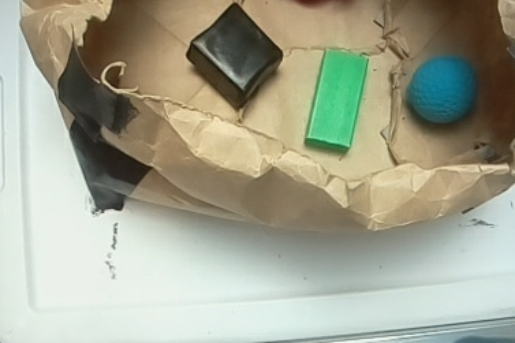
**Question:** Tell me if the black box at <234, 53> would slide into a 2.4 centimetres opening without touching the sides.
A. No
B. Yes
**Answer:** A

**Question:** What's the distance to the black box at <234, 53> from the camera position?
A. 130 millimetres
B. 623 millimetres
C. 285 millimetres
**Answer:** C

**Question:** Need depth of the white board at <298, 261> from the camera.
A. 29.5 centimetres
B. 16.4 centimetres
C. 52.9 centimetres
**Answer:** A

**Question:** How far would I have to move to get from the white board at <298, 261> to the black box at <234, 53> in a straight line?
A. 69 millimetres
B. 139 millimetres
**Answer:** B

